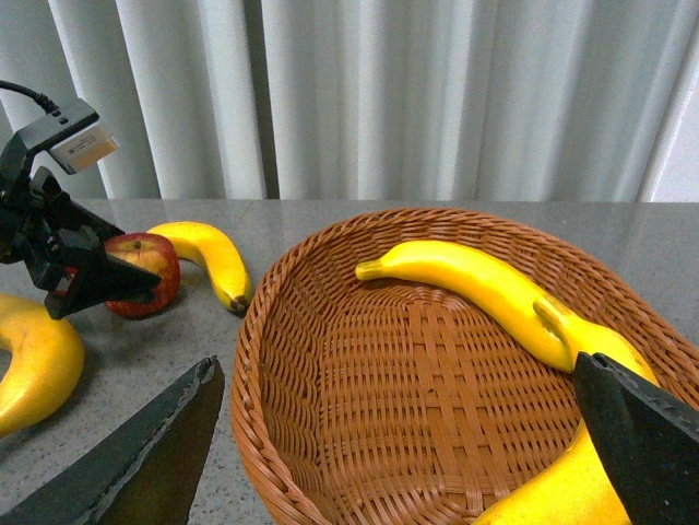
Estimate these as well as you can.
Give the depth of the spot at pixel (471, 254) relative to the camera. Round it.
I'd estimate 37 cm.
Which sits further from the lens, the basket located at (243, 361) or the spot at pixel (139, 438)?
The basket located at (243, 361) is deeper.
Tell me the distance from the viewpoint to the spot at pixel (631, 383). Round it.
Roughly 8 cm.
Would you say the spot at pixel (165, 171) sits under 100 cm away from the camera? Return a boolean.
True
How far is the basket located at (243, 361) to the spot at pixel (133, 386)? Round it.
The distance is about 12 cm.
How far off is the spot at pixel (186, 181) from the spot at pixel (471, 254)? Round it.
Straight line: 45 cm.
